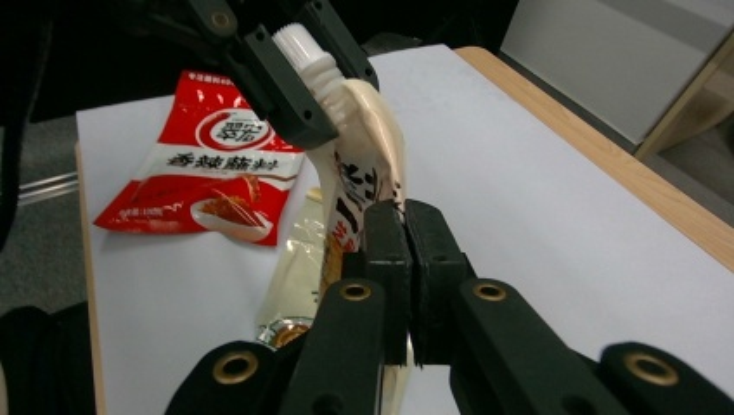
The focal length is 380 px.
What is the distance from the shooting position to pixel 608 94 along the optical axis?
1.385m

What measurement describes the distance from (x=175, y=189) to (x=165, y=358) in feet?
0.465

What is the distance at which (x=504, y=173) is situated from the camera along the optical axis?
15.93 inches

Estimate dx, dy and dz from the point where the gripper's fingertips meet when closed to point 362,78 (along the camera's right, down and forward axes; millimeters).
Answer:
(-10, -52, 20)

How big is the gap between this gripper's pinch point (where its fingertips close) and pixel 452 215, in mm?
260

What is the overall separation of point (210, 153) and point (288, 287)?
18.8 centimetres

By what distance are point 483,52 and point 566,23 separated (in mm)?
1101

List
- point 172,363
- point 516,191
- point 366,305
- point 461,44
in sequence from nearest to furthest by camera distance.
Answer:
point 366,305
point 172,363
point 516,191
point 461,44

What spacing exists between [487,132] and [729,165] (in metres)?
1.563

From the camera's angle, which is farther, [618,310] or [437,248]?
[618,310]

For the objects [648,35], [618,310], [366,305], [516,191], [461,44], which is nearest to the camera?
[366,305]

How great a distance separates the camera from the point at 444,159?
412 mm

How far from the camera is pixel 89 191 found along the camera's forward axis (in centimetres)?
34.9

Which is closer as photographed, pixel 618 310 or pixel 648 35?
pixel 618 310

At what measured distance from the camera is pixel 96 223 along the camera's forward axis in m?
0.304

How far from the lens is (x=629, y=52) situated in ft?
4.199

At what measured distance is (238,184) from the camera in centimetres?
33.6

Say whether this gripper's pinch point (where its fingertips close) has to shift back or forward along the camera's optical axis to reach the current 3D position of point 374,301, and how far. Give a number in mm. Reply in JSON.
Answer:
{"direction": "back", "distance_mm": 47}

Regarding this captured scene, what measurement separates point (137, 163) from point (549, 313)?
40.6 cm

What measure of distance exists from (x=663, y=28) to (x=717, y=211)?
2.071 feet

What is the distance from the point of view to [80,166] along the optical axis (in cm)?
36.9

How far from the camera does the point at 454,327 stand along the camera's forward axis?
0.244 feet

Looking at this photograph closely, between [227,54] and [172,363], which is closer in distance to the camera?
[227,54]

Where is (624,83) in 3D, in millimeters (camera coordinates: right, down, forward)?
(916, -439, 1326)

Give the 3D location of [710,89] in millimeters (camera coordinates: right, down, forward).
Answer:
(1052, -361, 1143)

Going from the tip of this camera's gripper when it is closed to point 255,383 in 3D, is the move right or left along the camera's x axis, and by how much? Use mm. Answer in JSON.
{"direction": "left", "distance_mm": 24}

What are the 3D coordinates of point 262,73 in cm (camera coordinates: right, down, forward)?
(-3.3, -4.2, 11.7)
